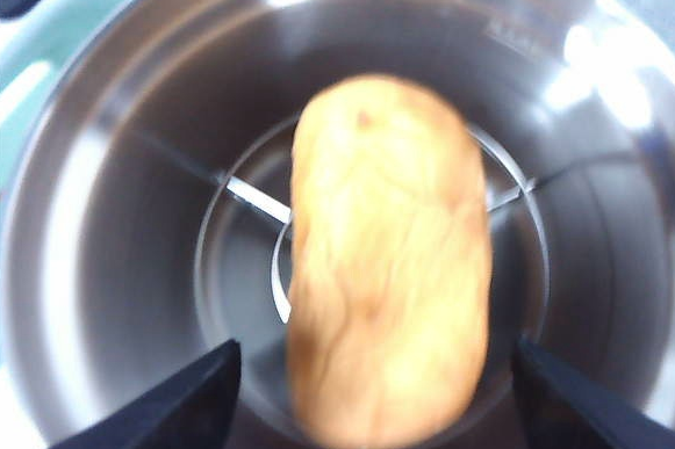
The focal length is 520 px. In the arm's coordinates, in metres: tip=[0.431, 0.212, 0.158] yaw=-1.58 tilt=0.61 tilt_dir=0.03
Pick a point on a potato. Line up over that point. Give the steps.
Potato: at (388, 303)
Going straight down, the gripper lands at: (379, 355)
Error right in the image ≈ 0.002 m
Error up in the image ≈ 0.010 m
Image right, in the arm's axes = (cos(yaw), sin(yaw)) = (cos(-1.58), sin(-1.58)) = (-0.009, -1.000)
Image up, in the arm's axes = (-sin(yaw), cos(yaw)) = (1.000, -0.009)
Move = error right * image right + error up * image up = 0.002 * (-0.009, -1.000) + 0.010 * (1.000, -0.009) = (0.010, -0.002) m
Target = tip + move = (0.431, 0.212) + (0.010, -0.002) = (0.441, 0.210) m
Distance to move = sqrt(0.010^2 + (-0.002)^2) = 0.010 m
Lined up before the move (within 0.02 m)? 0.010 < 0.02, so yes
